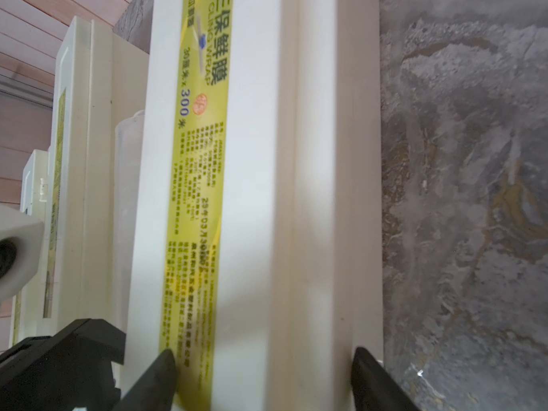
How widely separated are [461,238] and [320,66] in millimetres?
99

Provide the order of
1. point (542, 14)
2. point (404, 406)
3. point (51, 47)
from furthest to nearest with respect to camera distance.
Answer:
point (51, 47) > point (542, 14) > point (404, 406)

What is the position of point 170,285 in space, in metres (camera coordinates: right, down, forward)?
(-0.040, 0.029, 0.102)

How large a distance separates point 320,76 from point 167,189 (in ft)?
0.232

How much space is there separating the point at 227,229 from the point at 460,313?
0.372 ft

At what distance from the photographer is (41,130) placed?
68.0 centimetres

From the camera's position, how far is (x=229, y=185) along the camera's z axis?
93 millimetres

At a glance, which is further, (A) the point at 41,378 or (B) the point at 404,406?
(A) the point at 41,378

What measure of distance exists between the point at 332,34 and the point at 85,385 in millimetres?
202

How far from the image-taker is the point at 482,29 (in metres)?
0.131

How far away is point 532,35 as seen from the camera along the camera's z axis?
0.120 m

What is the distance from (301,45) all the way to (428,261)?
11.0 cm

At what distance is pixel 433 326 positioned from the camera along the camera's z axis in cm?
13.1

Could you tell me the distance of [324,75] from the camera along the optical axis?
91 millimetres

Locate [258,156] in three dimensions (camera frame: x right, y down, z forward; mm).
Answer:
(-5, -15, 89)

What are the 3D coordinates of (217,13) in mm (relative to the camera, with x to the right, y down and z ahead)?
(-22, -71, 107)

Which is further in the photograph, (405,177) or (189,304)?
(405,177)

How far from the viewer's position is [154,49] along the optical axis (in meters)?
0.128

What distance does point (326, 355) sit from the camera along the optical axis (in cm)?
8.0

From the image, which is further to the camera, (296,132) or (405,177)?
(405,177)

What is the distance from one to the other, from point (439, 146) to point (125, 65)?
1.035ft

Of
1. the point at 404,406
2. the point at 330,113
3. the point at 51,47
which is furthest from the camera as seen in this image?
the point at 51,47

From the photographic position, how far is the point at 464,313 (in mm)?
124
